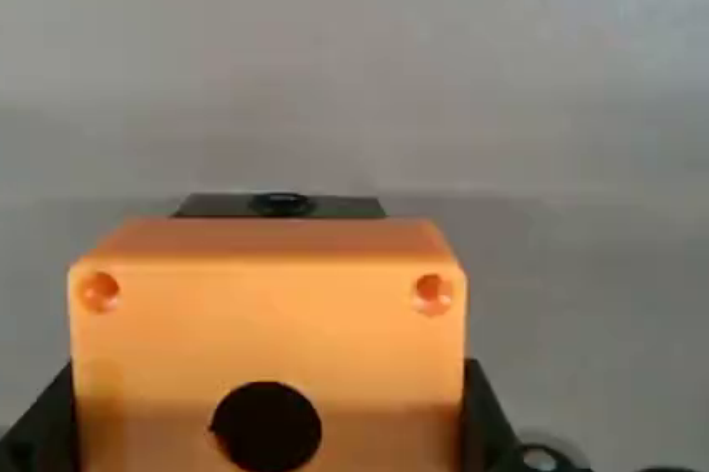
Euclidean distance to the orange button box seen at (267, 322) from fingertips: 4 cm
